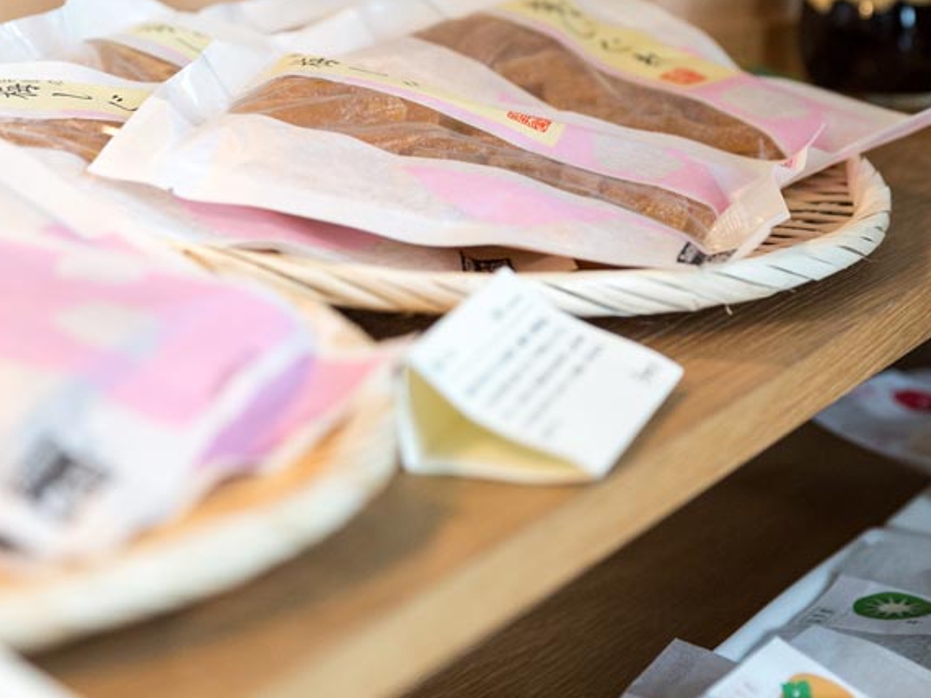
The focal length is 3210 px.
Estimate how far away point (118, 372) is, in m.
0.77
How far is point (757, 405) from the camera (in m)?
0.91
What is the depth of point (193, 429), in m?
0.77
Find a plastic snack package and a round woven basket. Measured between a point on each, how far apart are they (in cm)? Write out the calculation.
Plastic snack package: pixel (439, 162), depth ≈ 94.5 cm
Round woven basket: pixel (776, 265), depth ≈ 94.4 cm
Difference across the image ≈ 10.4 cm
Depth difference = 94.5 - 94.4 = 0.1 cm
Straight-line distance = √(difference across the image² + depth difference²) = √(10.4² + 0.1²) = 10.4 cm
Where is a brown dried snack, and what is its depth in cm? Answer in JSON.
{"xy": [454, 144], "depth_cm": 96.1}
